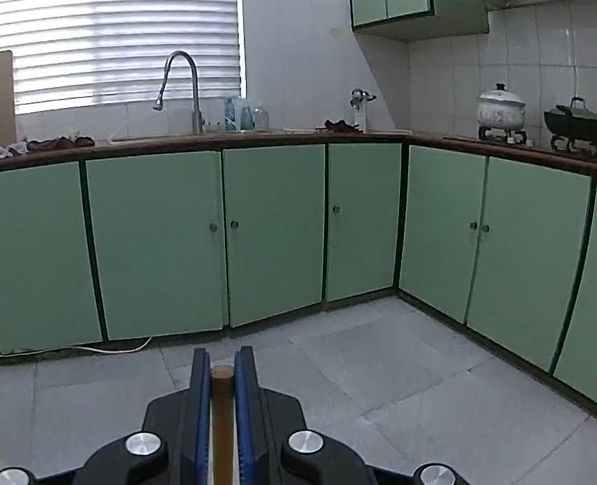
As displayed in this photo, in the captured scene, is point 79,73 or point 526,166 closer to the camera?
point 526,166

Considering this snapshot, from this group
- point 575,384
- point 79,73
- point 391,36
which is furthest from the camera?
point 391,36

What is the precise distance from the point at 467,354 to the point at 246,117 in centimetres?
145.6

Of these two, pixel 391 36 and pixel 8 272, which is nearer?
pixel 8 272

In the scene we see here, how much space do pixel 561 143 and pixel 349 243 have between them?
101.7 centimetres

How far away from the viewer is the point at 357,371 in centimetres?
147.6

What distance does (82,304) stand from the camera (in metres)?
1.382

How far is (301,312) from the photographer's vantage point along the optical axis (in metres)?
1.921

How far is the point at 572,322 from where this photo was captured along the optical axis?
121.9 cm

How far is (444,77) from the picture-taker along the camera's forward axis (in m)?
2.250

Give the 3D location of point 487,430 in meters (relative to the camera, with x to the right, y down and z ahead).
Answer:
(0.604, 0.560, 1.139)

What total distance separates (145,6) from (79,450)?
1.848 m

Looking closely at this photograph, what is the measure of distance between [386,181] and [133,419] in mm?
1410

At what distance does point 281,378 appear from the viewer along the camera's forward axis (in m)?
1.413

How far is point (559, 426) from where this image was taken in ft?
3.649

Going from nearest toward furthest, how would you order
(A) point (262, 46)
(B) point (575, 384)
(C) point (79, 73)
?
(B) point (575, 384)
(C) point (79, 73)
(A) point (262, 46)

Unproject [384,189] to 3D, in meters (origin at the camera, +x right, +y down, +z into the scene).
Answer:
(0.393, -0.237, 1.900)

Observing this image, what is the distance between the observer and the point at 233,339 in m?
1.658

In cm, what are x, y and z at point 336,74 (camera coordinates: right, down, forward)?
(23.3, -92.2, 224.1)

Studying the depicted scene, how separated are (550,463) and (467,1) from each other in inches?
76.45

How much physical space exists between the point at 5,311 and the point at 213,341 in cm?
81.3

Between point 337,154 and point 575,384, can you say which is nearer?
point 575,384

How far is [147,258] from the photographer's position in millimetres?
1442
